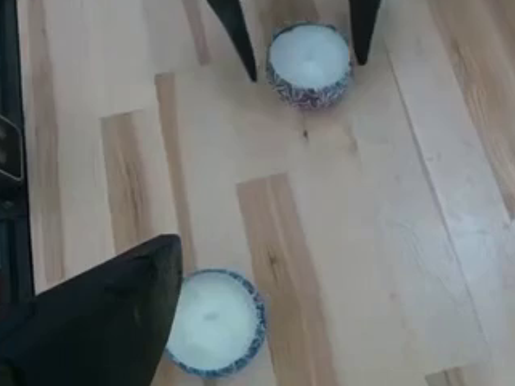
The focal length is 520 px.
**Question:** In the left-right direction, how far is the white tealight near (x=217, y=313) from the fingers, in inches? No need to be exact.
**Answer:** About 3 inches to the left.

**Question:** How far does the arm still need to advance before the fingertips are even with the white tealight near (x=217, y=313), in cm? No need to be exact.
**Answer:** The white tealight near (x=217, y=313) is 16 centimeters ahead.

